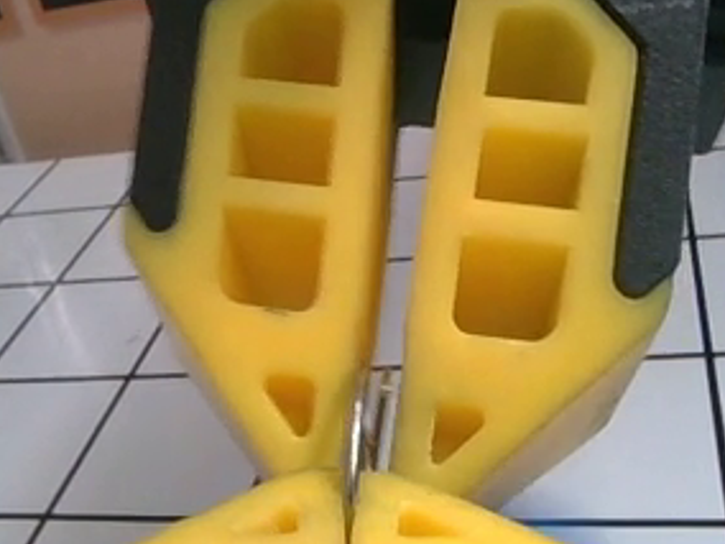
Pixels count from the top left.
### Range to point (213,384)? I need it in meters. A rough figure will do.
~0.11 metres

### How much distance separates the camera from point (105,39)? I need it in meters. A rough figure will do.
~0.88 metres

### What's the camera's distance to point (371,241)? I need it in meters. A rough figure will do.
~0.11 metres

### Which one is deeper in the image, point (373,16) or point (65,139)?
point (65,139)

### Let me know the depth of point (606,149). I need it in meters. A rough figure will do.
~0.10 metres

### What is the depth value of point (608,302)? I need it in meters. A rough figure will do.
~0.10 metres

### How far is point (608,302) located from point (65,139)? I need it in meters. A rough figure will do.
~0.91 metres

